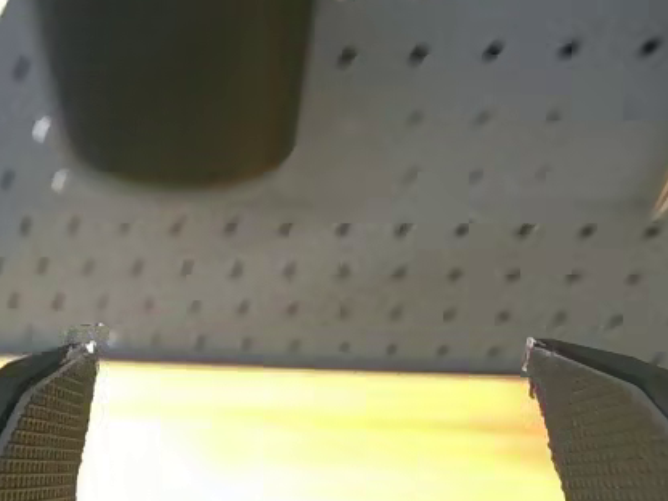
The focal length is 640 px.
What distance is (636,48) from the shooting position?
8.65 inches

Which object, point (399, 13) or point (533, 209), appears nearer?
point (399, 13)

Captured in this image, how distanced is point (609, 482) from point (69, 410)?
7.4 centimetres

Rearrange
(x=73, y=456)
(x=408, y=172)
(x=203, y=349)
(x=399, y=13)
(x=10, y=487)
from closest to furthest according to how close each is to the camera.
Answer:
(x=10, y=487) → (x=73, y=456) → (x=399, y=13) → (x=408, y=172) → (x=203, y=349)

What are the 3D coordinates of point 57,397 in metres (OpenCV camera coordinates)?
(-0.037, 0.020, 0.080)

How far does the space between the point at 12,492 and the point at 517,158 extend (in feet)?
0.72

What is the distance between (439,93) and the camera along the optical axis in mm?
231

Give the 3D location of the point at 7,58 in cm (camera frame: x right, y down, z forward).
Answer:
(-12.2, -7.2, 23.0)

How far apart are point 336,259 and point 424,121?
8.0 cm

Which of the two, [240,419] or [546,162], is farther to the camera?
[240,419]

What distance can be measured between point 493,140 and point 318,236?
0.275ft

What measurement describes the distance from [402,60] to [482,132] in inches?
1.65

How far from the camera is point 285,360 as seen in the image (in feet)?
1.11

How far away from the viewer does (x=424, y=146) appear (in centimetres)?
24.7

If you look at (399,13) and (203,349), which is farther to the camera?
(203,349)

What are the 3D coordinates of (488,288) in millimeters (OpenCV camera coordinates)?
(70, 18, 298)

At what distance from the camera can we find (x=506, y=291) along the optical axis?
0.980 ft

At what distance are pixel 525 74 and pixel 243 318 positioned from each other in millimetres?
175

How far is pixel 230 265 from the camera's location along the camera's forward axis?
299 mm

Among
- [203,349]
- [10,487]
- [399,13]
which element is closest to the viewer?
[10,487]

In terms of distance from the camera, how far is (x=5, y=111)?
246mm

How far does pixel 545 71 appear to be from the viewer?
0.23 meters

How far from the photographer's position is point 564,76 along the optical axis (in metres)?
0.23
